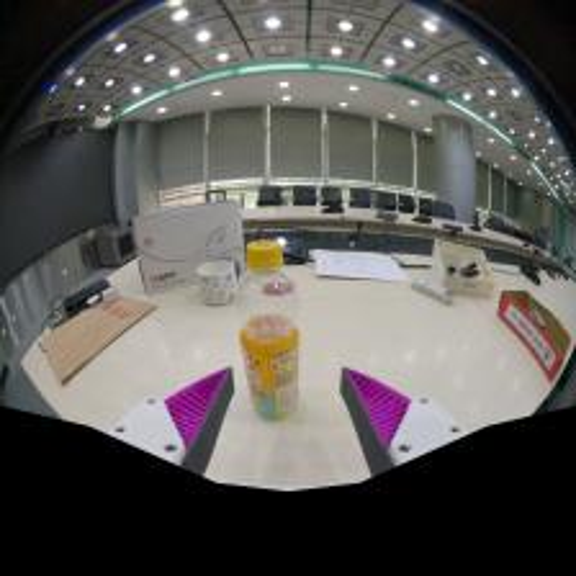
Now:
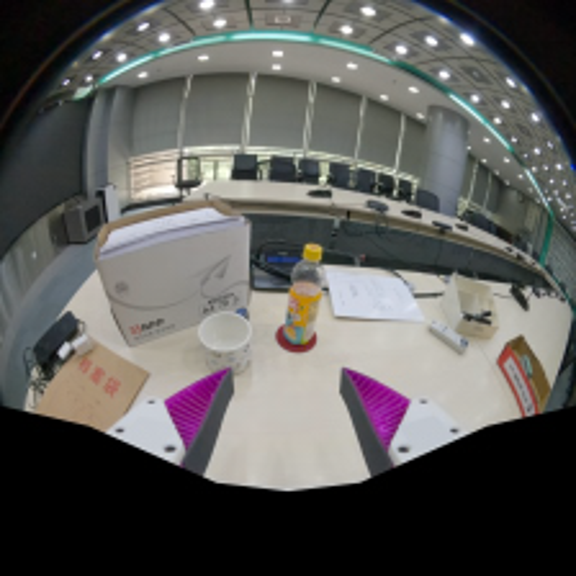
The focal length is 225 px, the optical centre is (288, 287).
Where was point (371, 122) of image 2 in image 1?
[384, 143]
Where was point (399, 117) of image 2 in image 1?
[410, 134]
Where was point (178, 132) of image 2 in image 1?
[203, 166]
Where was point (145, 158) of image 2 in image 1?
[174, 191]
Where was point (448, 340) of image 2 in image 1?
[432, 292]
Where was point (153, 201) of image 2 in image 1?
hidden
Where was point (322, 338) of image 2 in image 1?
[301, 287]
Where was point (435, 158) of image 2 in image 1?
[447, 169]
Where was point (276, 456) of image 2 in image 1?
[234, 353]
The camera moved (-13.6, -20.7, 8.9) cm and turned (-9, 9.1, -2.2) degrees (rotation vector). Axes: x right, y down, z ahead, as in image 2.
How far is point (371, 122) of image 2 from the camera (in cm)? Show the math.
In image 1: (384, 143)
Lens distortion: too large to triangulate
Depth by eye ≈ 427.1 cm
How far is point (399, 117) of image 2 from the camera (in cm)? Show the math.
In image 1: (410, 134)
Lens distortion: too large to triangulate
Depth by eye ≈ 420.9 cm
